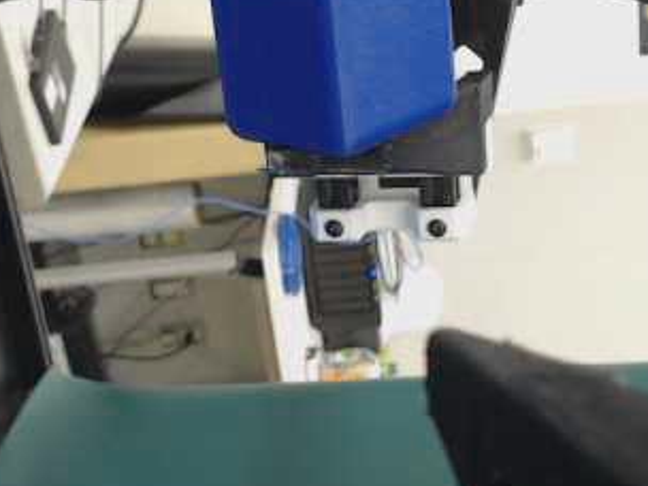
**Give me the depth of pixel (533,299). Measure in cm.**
329.6 cm.

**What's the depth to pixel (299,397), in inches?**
38.3 in.

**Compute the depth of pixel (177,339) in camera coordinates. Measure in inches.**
116.9 in.

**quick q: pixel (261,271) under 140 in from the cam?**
Yes.

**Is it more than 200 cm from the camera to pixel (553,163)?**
Yes.

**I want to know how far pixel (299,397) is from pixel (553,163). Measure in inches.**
91.9 in.

